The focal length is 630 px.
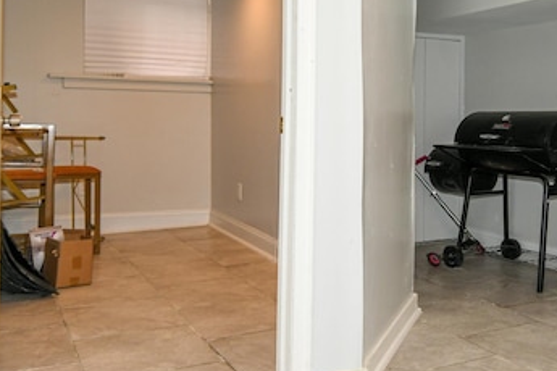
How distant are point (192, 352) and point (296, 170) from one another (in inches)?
43.4

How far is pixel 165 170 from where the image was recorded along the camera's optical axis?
19.5ft

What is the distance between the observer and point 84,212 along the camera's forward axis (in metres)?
5.18

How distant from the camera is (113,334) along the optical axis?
307cm

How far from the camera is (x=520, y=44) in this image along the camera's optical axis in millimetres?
4555

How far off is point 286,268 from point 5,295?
2.20 m

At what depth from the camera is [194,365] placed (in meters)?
2.65

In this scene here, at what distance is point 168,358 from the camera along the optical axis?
274 cm

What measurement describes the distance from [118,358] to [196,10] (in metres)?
3.95

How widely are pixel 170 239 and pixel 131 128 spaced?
1.11 m

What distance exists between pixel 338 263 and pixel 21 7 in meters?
4.27

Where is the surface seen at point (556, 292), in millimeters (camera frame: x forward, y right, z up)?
(3596, 1654, -643)

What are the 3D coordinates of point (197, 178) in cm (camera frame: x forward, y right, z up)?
(604, -74, 7)

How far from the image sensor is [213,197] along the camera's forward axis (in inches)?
236

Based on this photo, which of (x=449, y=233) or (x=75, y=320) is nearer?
(x=75, y=320)

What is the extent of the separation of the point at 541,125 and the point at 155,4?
367cm

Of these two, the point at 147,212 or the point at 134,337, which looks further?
the point at 147,212

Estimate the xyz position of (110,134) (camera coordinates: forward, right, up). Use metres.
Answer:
(5.76, -1.45, 0.45)

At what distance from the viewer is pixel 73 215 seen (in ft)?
17.6

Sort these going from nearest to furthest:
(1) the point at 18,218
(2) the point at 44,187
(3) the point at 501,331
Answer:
1. (3) the point at 501,331
2. (2) the point at 44,187
3. (1) the point at 18,218

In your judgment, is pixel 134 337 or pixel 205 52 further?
pixel 205 52

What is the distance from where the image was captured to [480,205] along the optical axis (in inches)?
199

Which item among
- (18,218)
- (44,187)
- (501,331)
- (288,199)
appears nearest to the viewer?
(288,199)
